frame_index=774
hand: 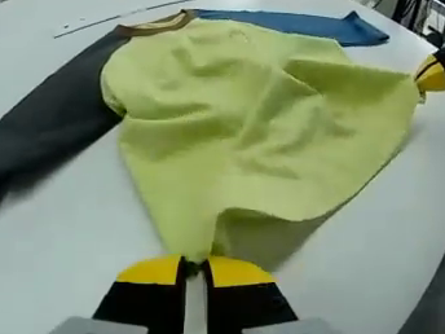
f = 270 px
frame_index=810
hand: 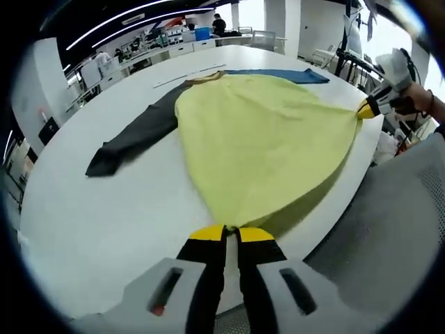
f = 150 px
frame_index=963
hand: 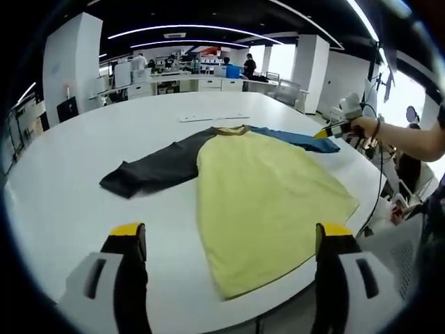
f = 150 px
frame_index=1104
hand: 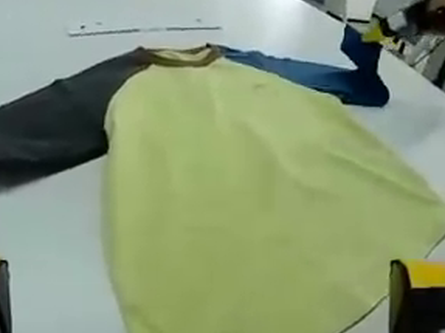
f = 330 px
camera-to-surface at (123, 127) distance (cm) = 31.2
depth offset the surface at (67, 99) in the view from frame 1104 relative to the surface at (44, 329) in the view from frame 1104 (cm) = 16.7
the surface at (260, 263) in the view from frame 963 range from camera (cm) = 16.5
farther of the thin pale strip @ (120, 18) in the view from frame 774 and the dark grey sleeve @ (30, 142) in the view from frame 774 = thin pale strip
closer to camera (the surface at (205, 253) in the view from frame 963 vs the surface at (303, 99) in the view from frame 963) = surface at (205, 253) in the view from frame 963
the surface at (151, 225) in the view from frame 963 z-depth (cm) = 19.6
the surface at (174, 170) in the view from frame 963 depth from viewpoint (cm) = 29.1
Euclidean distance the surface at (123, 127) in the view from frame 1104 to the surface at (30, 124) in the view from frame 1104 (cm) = 10.1
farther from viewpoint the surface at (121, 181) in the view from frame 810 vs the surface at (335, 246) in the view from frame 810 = surface at (121, 181) in the view from frame 810
